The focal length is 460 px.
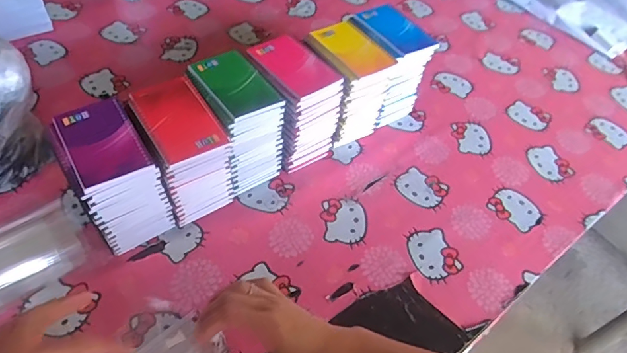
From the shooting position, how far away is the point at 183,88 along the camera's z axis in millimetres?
614

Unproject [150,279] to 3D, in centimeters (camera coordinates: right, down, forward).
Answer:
(-21.9, 13.9, 61.0)

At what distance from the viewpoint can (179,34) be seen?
97.9 centimetres

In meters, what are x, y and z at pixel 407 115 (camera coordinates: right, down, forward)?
(0.178, -0.116, 0.879)

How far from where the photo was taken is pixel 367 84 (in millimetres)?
712

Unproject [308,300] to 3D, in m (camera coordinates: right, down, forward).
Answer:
(-0.007, 0.169, 0.622)

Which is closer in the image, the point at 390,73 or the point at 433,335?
the point at 433,335

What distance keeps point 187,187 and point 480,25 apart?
0.900 m

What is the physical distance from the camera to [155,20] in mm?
1003

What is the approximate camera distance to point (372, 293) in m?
0.634

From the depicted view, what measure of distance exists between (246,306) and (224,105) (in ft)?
0.992

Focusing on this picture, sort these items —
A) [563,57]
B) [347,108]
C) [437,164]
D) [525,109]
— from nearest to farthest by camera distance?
1. [347,108]
2. [437,164]
3. [525,109]
4. [563,57]

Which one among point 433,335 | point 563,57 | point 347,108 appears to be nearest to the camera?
point 433,335

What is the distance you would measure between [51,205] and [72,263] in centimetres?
10.7

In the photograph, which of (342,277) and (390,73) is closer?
(342,277)

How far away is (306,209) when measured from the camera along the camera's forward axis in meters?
0.713

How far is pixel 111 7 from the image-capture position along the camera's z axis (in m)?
1.028

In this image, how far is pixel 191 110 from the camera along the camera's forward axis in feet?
1.919

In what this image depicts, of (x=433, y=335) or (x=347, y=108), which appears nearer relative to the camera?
(x=433, y=335)

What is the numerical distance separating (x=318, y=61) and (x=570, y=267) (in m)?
1.597

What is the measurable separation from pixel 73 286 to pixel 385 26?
0.616 meters

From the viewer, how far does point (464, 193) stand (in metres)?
0.775

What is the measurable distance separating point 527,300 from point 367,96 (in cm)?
131.9
